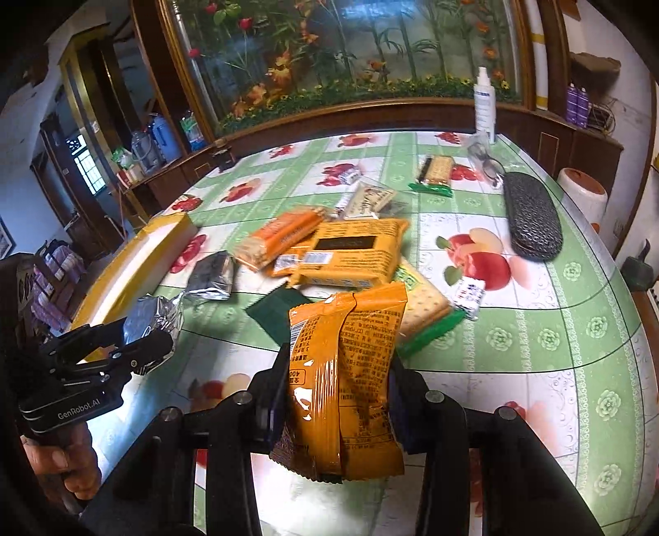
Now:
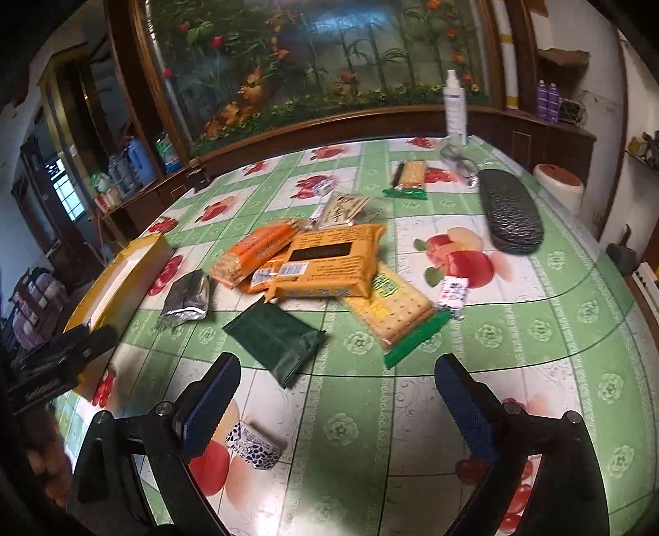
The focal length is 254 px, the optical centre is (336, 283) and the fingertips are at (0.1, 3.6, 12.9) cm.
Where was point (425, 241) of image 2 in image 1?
[447, 239]
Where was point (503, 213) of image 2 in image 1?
[525, 219]
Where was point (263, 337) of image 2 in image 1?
[284, 321]
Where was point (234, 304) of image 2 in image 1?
[256, 287]
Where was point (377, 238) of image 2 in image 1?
[401, 233]
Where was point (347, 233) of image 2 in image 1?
[371, 226]
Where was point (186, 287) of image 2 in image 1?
[209, 267]
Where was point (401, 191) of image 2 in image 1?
[427, 186]
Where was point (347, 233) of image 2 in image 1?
[372, 226]
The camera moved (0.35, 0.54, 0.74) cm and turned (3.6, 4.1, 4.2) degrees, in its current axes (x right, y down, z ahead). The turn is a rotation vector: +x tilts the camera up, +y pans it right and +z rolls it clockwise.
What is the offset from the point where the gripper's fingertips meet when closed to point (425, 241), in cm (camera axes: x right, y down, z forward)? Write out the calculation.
Match in image 1: (447, 239)
Lens distortion: small
Without the rotation = (447, 239) rotated by (-3.6, -4.1, -4.2) degrees = (422, 249)
Shift in y = 249 - 241 = 8 px, too small to triangulate
Depth by eye ≈ 25.1 cm
Right of the camera ≈ 9.3 cm
Down from the camera ≈ -4.4 cm
Offset = (right, down, depth) - fingertips = (9.3, -4.4, 25.1) - (0.1, 3.6, 12.9) = (9.2, -8.0, 12.2) cm
Between the fingers? no
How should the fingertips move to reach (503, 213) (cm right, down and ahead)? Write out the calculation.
Match in image 1: (525, 219)
Lens distortion: too large to triangulate
Depth by eye ≈ 20.1 cm
Right of the camera ≈ 16.3 cm
Down from the camera ≈ -6.9 cm
Offset = (right, down, depth) - fingertips = (16.3, -6.9, 20.1) - (0.1, 3.6, 12.9) = (16.2, -10.5, 7.2) cm
Between the fingers? no
